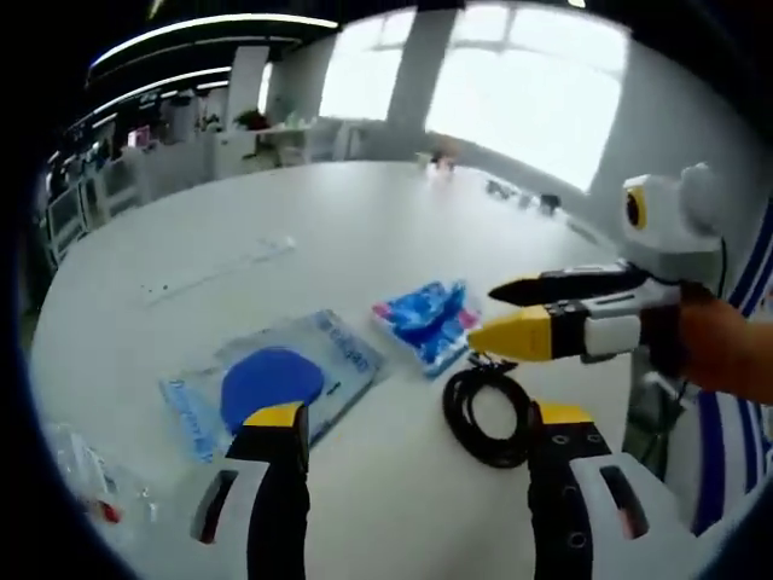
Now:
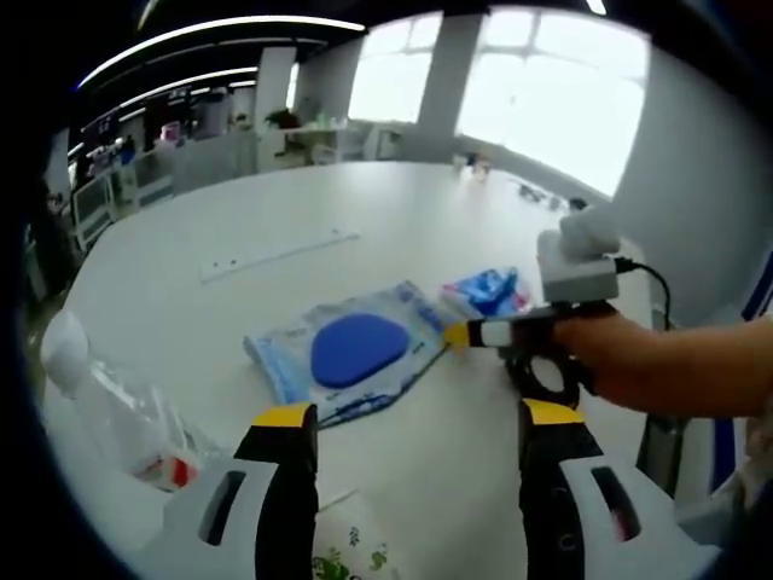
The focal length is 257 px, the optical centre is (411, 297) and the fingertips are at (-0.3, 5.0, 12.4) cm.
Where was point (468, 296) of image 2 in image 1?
[395, 322]
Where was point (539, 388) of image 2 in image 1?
[476, 432]
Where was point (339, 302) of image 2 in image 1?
[254, 335]
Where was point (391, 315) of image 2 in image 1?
[306, 350]
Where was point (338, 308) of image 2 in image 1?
[252, 342]
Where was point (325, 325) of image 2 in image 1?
[237, 363]
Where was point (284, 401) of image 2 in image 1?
[194, 450]
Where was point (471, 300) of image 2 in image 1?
[398, 327]
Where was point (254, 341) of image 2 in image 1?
[166, 385]
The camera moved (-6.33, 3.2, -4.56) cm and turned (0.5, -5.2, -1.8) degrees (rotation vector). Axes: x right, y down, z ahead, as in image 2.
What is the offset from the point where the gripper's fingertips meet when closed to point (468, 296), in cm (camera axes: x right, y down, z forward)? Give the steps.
In image 1: (395, 322)
Lens distortion: small
Corrected for the turn = (395, 322) rotated by (-0.5, 5.2, 1.8) degrees = (418, 324)
Disparity in x = 418 − 468 = -50 px
Pixels from centre = 418 − 411 = 7 px
Depth = (focal length × move right − pixels from centre × move ahead) / disparity = (257 × (-6.33) − 7 × (-4.56)) / (-50) = (-1626.81 − (-31.92)) / (-50) = -1594.89 / (-50) = 31.9 cm
Right of the camera = (x − centre x) × depth / focal length = (468 − 411) × 31.9 / 257 = 7.1 cm
Down from the camera = (y − centre y) × depth / focal length = (296 − 297) × 31.9 / 257 = -0.1 cm
Offset = (right, down, depth) − fingertips = (7.1, -0.1, 31.9) − (-0.3, 5.0, 12.4) = (7.4, -5.1, 19.5) cm
Between the fingers? no
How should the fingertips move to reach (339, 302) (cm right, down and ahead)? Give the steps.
In image 1: (254, 335)
Lens distortion: too large to triangulate
Depth by eye ≈ 29.5 cm
Right of the camera ≈ -8.5 cm
Down from the camera ≈ 0.6 cm
Offset = (right, down, depth) − fingertips = (-8.5, 0.6, 29.5) − (-0.3, 5.0, 12.4) = (-8.2, -4.4, 17.1) cm
Between the fingers? no
